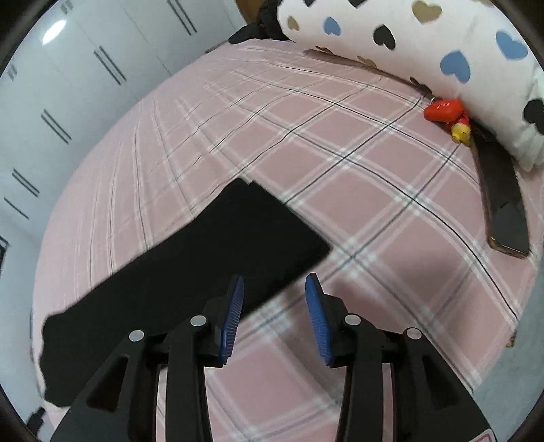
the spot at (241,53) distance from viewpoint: 61 centimeters
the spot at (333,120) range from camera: 23 centimeters
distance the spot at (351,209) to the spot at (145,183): 33 centimeters
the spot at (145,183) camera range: 31 centimeters
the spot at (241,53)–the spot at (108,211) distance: 75 centimeters
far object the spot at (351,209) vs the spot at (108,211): the spot at (108,211)
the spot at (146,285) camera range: 20 centimeters
